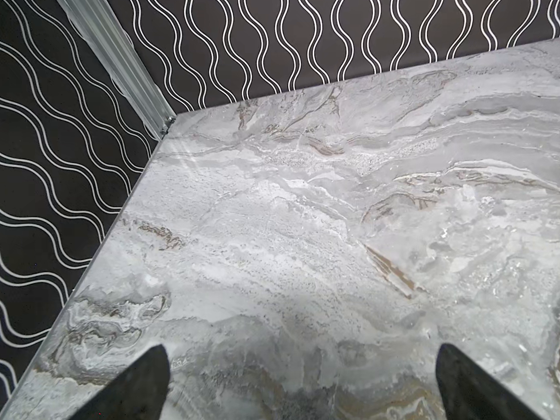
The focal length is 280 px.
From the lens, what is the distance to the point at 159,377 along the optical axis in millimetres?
94

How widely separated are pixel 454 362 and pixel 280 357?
0.128 metres

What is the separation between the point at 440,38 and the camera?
14.88 inches

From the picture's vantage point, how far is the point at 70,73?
382 mm

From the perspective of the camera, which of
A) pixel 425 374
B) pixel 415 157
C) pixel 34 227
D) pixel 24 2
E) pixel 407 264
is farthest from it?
pixel 24 2

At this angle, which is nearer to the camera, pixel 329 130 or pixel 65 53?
pixel 329 130

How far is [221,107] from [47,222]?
257 millimetres

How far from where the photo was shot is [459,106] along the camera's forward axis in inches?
11.49

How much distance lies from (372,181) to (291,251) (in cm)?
10.3

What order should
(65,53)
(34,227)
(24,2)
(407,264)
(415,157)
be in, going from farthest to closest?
1. (65,53)
2. (24,2)
3. (34,227)
4. (415,157)
5. (407,264)

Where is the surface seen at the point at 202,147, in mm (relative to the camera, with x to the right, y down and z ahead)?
(-103, -79, 384)

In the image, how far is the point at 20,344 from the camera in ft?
0.967

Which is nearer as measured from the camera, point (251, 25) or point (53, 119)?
point (53, 119)

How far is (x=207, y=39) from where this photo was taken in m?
0.424

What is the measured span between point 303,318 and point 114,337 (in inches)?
6.14

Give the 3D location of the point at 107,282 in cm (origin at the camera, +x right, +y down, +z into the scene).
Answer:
(-16.1, 6.4, 27.7)

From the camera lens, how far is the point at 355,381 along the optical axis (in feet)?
0.538

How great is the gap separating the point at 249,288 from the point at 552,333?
0.201 metres

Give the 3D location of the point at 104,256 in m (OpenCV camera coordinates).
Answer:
(-0.178, 0.045, 0.301)

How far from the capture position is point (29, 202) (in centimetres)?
31.8

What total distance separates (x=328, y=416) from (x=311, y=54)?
424mm

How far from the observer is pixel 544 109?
0.254 meters

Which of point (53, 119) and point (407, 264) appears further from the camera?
point (53, 119)
